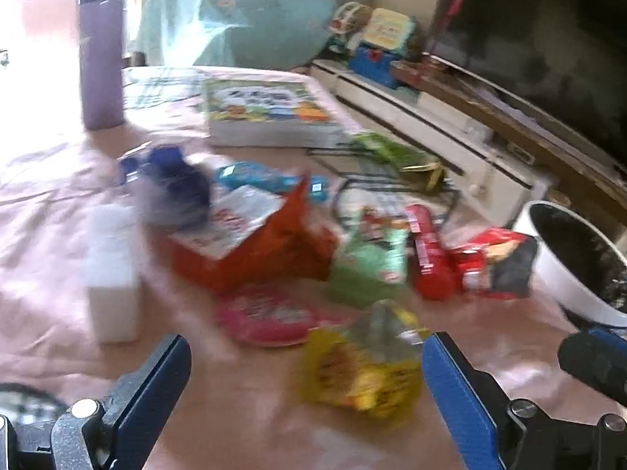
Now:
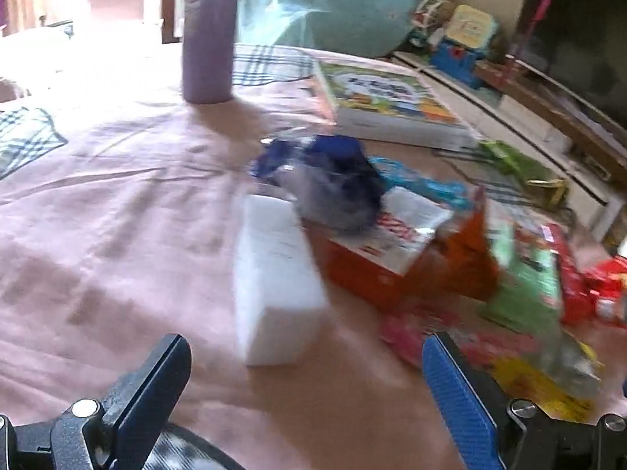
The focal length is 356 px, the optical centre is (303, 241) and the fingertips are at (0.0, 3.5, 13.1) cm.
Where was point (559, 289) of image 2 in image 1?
[406, 264]
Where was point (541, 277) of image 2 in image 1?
[387, 255]
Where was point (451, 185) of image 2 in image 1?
[313, 179]
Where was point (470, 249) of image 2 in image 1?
[286, 232]
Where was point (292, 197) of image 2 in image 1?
[134, 203]
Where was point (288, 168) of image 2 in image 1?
[134, 179]
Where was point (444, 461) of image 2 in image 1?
[271, 427]
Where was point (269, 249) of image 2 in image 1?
[99, 247]
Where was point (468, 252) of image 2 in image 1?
[283, 236]
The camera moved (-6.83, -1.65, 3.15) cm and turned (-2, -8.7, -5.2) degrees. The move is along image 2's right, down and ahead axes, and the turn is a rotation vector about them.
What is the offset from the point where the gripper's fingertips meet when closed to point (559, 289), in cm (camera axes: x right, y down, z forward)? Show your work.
In image 1: (406, 264)
Lens distortion: too large to triangulate
Depth ~ 19.4 cm
Right of the camera ~ 17.3 cm
Down from the camera ~ 3.2 cm
From the fingertips = (right, down, depth) - fingertips = (17.3, 3.2, 19.4) - (0.0, 3.5, 13.1) = (17.3, -0.3, 6.3) cm
Between the fingers? no
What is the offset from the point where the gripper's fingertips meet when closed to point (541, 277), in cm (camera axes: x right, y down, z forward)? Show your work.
In image 1: (387, 255)
Lens distortion: too large to triangulate
Depth ~ 20.5 cm
Right of the camera ~ 16.4 cm
Down from the camera ~ 2.5 cm
From the fingertips = (right, down, depth) - fingertips = (16.4, 2.5, 20.5) - (0.0, 3.5, 13.1) = (16.4, -1.0, 7.4) cm
Between the fingers? no
